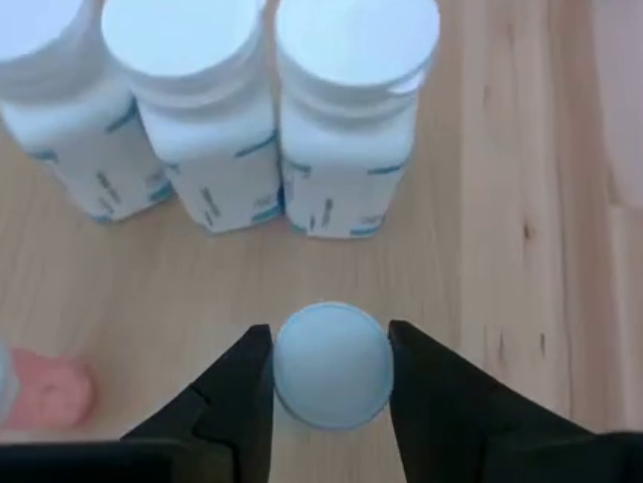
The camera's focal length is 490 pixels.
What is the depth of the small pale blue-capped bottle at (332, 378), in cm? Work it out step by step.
Real span ≈ 2.8 cm
Edge pixels: (332, 302), (332, 428)
Span in the image = 428 - 302 = 126 px
Depth = focal length · real span / span in the image = 490 · 2.8 / 126 = 10.9 cm
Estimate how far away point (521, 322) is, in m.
0.320
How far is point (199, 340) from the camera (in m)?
0.175
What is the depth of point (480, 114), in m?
0.372
